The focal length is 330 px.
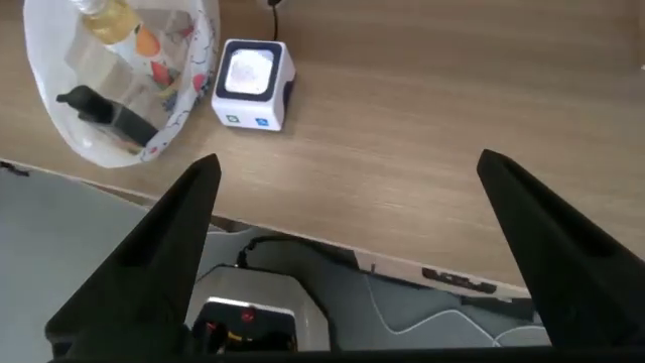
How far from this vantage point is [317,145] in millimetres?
483

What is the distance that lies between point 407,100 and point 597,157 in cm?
26.6

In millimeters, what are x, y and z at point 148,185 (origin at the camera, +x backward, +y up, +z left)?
(-485, -9, 255)

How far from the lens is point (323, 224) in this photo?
1.445ft

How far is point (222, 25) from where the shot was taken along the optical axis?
1.928 ft

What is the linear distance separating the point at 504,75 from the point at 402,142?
7.74 inches

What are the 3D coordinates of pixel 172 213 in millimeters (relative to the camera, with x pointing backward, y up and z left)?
(-89, -9, 40)

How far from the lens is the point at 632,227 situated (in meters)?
0.403

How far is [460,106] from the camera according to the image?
19.13 inches

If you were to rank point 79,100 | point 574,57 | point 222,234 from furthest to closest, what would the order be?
point 222,234 → point 574,57 → point 79,100

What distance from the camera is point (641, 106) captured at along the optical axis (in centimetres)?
46.1

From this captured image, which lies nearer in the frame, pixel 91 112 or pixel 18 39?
pixel 91 112

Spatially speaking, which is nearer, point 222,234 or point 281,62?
point 281,62

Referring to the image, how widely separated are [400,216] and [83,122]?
1.531 feet

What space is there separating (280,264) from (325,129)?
77.7 cm

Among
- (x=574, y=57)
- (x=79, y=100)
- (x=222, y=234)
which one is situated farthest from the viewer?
(x=222, y=234)

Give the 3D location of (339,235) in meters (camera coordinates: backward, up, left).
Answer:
(-0.432, -0.074, -0.024)

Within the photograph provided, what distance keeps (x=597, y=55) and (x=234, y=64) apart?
0.546 metres

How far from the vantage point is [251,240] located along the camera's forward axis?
1.160 m

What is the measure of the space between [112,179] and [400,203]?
42.7 cm

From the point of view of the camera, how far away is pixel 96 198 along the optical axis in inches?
51.99

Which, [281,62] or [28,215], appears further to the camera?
[28,215]

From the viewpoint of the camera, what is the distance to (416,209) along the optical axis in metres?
0.437
